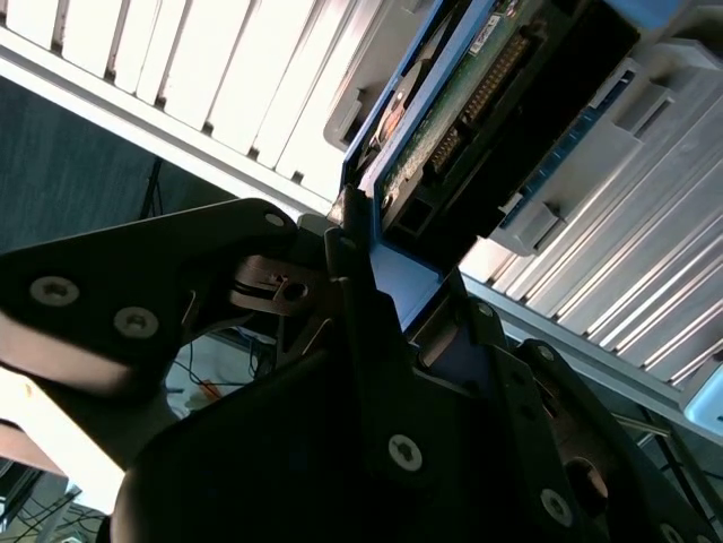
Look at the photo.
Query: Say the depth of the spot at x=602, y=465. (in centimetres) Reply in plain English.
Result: The camera sees the spot at x=602, y=465 at a depth of 9.5 centimetres.
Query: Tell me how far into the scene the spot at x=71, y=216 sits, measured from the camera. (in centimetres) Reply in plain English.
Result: In this image, the depth of the spot at x=71, y=216 is roughly 129.2 centimetres.
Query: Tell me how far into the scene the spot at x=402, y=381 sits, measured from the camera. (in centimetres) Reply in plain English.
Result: The camera sees the spot at x=402, y=381 at a depth of 7.8 centimetres.
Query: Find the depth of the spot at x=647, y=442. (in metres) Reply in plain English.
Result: The spot at x=647, y=442 appears at a camera distance of 1.501 metres.
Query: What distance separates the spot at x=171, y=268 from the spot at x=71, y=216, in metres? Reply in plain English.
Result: Going straight from the spot at x=171, y=268 to the spot at x=71, y=216 covers 1.461 metres.
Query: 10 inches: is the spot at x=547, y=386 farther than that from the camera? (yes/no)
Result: No.
